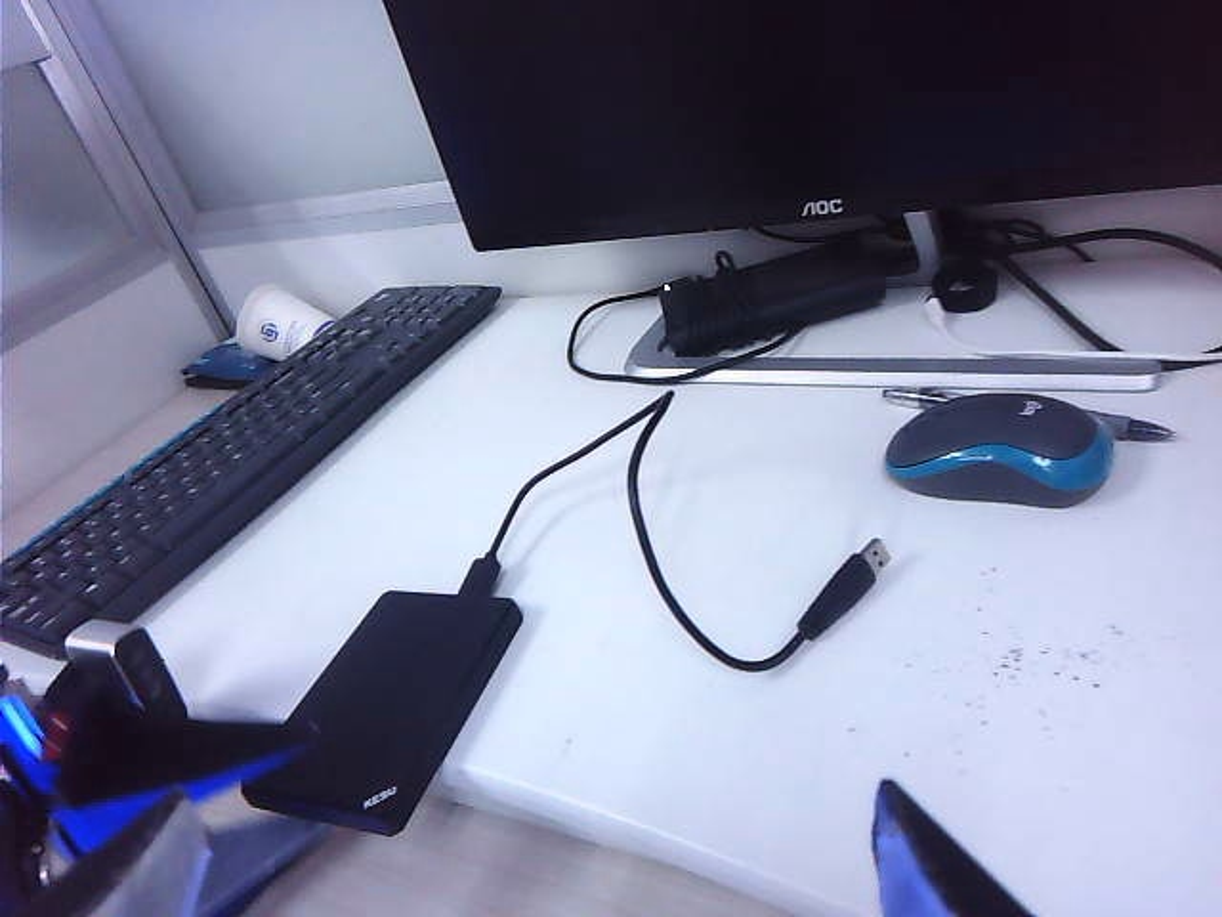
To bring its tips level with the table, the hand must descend 19.8 centimetres.
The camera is 27.7 centimetres above the table.
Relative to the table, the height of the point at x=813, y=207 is 8.9 centimetres.
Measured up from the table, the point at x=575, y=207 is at 10.4 centimetres.
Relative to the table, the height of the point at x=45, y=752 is 8.6 centimetres.
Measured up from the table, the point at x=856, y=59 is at 16.8 centimetres.
